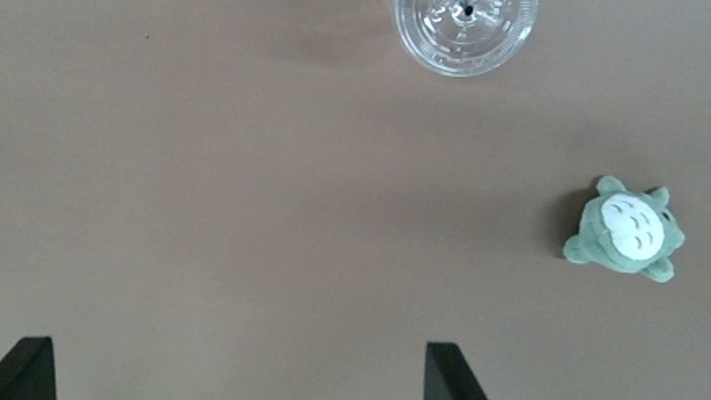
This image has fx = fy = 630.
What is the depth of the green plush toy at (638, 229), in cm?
61.2
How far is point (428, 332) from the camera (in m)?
0.673
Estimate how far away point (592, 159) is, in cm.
62.3
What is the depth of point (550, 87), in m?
0.599
